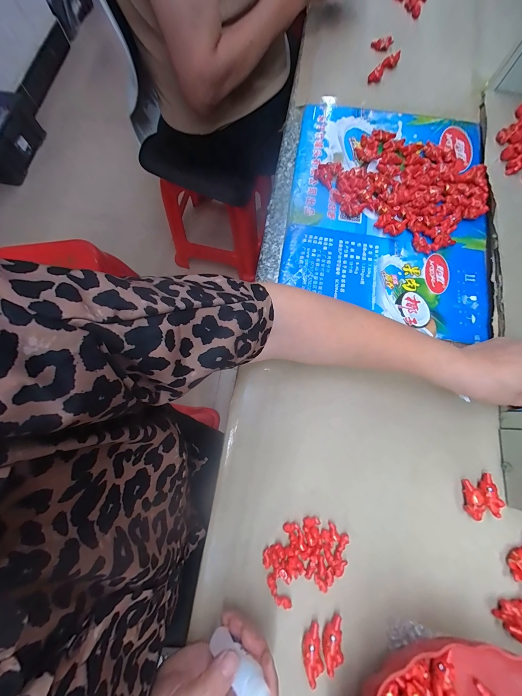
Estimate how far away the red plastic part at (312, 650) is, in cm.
26.0
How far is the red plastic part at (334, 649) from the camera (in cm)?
25.9
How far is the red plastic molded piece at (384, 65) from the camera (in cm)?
46.8
